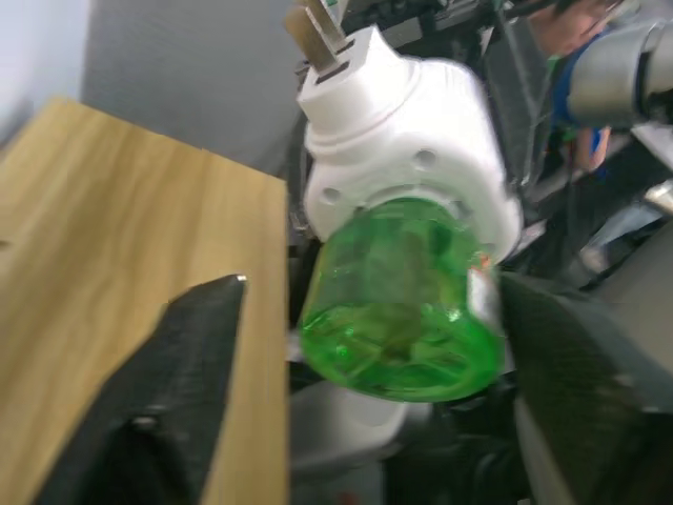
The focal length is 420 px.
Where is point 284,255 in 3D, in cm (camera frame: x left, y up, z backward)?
(5.5, -0.5, -47.7)

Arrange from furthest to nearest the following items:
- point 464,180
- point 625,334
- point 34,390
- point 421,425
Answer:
point 421,425, point 34,390, point 464,180, point 625,334

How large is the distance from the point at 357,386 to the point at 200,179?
443 mm

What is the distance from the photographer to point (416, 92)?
0.314 feet

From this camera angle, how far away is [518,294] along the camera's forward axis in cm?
8.6

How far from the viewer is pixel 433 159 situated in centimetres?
9.6

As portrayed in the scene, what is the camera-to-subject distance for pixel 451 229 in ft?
0.304

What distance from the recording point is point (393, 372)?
0.313ft

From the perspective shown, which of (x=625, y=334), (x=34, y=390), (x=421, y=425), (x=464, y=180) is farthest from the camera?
(x=421, y=425)

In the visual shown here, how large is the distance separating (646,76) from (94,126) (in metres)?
0.509

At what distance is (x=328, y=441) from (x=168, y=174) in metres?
0.339

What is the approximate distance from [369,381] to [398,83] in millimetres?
69

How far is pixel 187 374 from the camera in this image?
0.210ft

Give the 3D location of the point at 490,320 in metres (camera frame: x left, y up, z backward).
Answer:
(-0.034, -0.015, -0.090)

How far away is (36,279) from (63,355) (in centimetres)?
6.7

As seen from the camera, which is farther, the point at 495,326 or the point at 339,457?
the point at 339,457

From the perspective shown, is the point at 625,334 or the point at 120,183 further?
the point at 120,183

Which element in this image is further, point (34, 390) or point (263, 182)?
point (263, 182)

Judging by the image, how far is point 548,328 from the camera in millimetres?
77

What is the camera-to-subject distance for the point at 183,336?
7.0cm

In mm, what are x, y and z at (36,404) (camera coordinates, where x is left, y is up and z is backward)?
(203, -105, -283)

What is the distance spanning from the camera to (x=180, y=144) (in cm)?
51.8

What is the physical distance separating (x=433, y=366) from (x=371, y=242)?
0.031 meters
